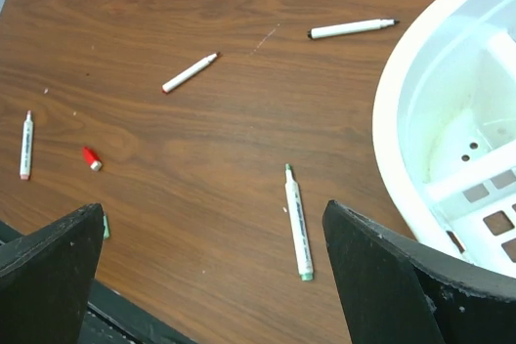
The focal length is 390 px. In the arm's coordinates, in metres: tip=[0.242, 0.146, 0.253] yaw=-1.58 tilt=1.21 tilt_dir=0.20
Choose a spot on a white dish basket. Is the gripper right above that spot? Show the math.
White dish basket: pixel (462, 139)
Going straight down, the gripper lands at: (342, 246)
Gap right in the picture ≈ 0.106 m
Gap up in the picture ≈ 0.079 m
Picture right, in the arm's axes = (cos(yaw), sin(yaw)) = (cos(-1.58), sin(-1.58)) = (-0.009, -1.000)
Picture up, in the arm's axes = (-sin(yaw), cos(yaw)) = (1.000, -0.009)
Move = gap right × picture right + gap up × picture up = 0.106 × (-0.009, -1.000) + 0.079 × (1.000, -0.009) = (0.078, -0.107) m
Goal = tip + move = (0.242, 0.146) + (0.078, -0.107) = (0.320, 0.039) m
Distance to move = √(0.078² + (-0.107)²) = 0.132 m
Lined up (within 0.02 m)? 0.132 ≥ 0.02, so no
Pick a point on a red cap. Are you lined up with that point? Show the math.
Red cap: pixel (92, 158)
Going straight down, the gripper lands at: (342, 246)
Gap right in the picture ≈ -0.309 m
Gap up in the picture ≈ 0.124 m
Picture right, in the arm's axes = (cos(yaw), sin(yaw)) = (cos(-1.58), sin(-1.58)) = (-0.009, -1.000)
Picture up, in the arm's axes = (-sin(yaw), cos(yaw)) = (1.000, -0.009)
Move = gap right × picture right + gap up × picture up = -0.309 × (-0.009, -1.000) + 0.124 × (1.000, -0.009) = (0.127, 0.308) m
Goal = tip + move = (0.242, 0.146) + (0.127, 0.308) = (0.369, 0.454) m
Distance to move = √(0.127² + 0.308²) = 0.333 m
Lined up (within 0.02 m)? 0.333 ≥ 0.02, so no
